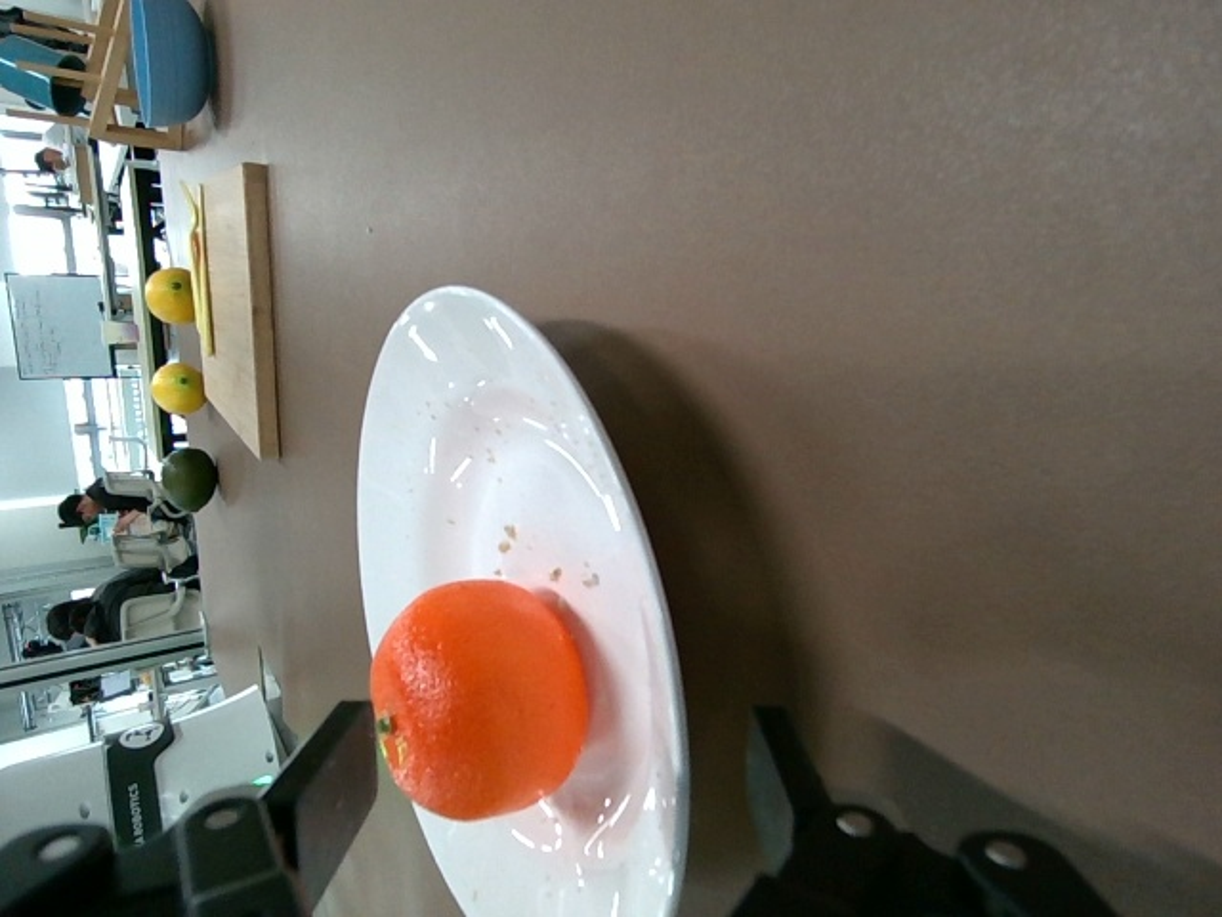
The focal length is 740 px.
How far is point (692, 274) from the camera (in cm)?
19.0
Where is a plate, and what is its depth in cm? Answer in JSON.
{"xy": [478, 459], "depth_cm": 27.6}
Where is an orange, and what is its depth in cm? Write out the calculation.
Position in the image: (478, 698)
Edge pixels: (461, 582), (501, 814)
Span in pixels = √((501 - 461)² + (814 - 582)²) = 235 px
Actual span ≈ 6.9 cm
Distance = focal length · actual span / span in pixels = 740 · 6.9 / 235 = 21.7 cm
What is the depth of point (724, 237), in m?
0.18
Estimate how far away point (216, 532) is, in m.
1.04
